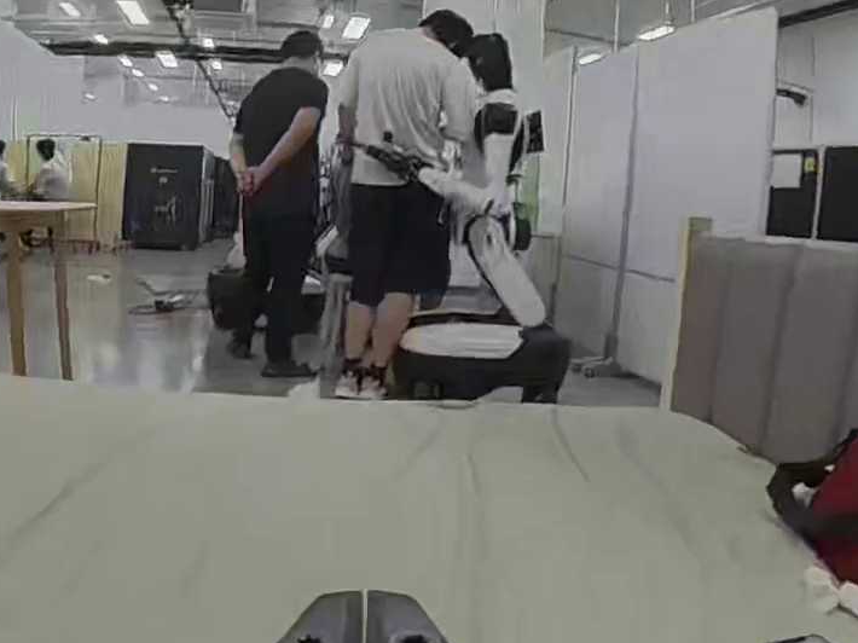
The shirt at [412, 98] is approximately 2 feet in width.
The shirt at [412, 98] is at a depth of 8 feet.
